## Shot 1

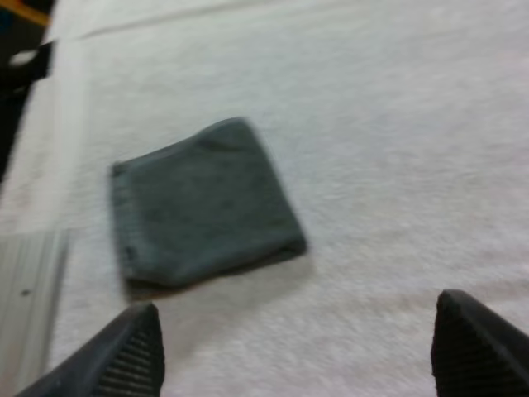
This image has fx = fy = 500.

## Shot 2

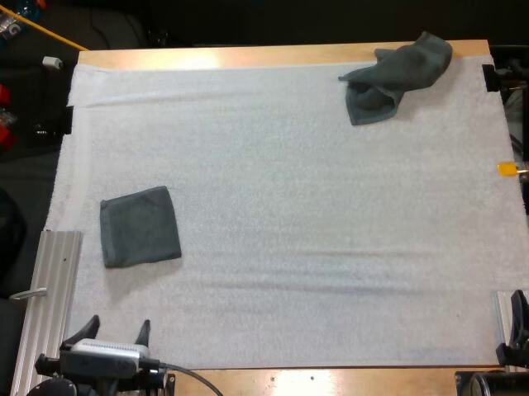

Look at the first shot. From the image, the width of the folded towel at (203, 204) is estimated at 14.1 cm.
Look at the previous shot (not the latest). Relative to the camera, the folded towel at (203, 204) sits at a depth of 41.4 cm.
